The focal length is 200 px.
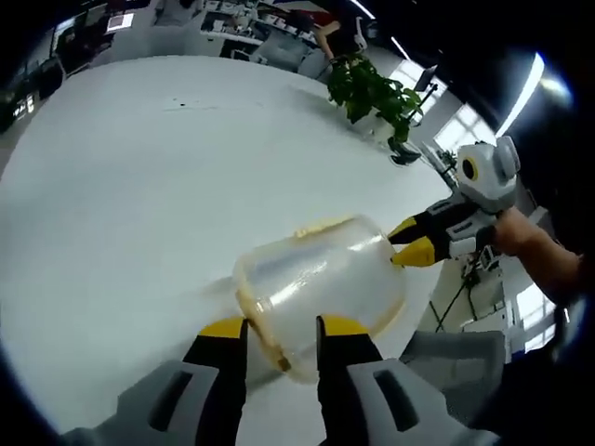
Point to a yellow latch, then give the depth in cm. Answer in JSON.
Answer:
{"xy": [271, 348], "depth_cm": 10.5}

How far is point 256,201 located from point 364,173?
0.32m

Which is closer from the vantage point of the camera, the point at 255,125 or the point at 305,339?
the point at 305,339

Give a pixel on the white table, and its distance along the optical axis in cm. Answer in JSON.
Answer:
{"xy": [139, 186], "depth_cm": 18.5}

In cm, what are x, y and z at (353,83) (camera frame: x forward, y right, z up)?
(48.6, 19.1, 45.3)

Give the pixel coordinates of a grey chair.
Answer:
(456, 353)

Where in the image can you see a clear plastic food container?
(321, 283)

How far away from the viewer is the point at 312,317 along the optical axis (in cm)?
12.2

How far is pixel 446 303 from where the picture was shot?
1.74 m

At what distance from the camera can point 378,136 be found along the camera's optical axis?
23.98 inches

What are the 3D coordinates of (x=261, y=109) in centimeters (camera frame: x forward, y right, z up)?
(41.6, -7.8, 28.3)

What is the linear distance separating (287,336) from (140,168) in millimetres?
262

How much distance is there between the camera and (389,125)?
0.56 m

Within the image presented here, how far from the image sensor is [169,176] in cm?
21.3

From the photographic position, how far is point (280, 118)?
0.43 m

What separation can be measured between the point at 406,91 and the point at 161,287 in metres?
0.80

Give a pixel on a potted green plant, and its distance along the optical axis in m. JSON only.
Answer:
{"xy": [376, 93], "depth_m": 0.474}

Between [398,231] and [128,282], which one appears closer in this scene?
[128,282]

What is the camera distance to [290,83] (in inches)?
27.50

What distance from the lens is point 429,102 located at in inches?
138.56

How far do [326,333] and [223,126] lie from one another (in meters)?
0.36

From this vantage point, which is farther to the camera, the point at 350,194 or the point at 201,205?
the point at 350,194
